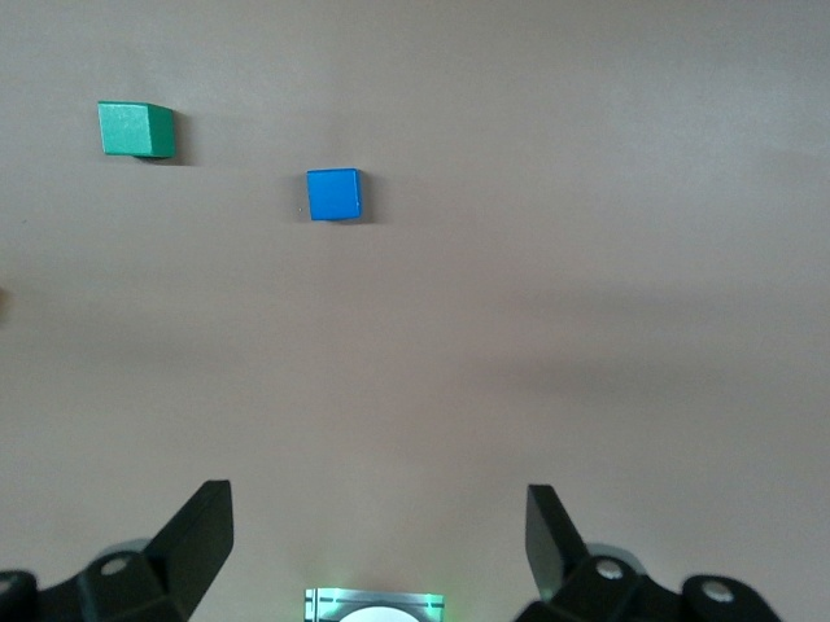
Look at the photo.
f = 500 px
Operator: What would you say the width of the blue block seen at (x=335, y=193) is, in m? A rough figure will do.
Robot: About 0.06 meters, judging by the image.
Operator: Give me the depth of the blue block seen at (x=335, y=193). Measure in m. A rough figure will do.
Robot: 0.51 meters from the camera.
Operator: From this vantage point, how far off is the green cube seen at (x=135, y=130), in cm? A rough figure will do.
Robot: About 49 centimeters from the camera.
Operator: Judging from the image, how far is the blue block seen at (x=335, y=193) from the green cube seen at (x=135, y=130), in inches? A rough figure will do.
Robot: Roughly 8 inches in a straight line.
